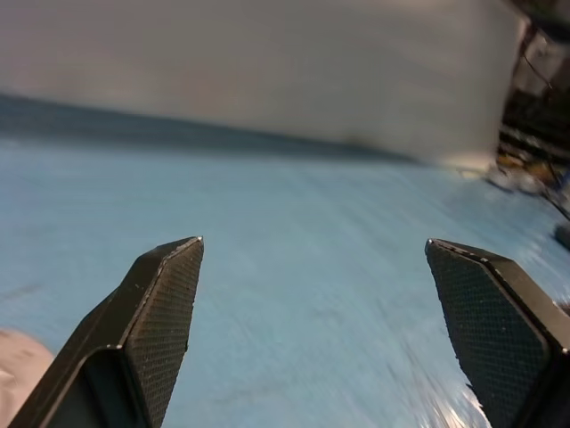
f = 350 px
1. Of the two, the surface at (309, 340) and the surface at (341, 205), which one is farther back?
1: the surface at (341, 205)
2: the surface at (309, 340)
1: the surface at (341, 205)
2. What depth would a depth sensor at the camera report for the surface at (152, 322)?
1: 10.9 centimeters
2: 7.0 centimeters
2: 7.0 centimeters
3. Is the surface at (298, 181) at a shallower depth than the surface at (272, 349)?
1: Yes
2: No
2: No
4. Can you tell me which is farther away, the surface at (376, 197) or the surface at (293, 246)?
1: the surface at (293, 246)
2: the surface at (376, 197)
2: the surface at (376, 197)
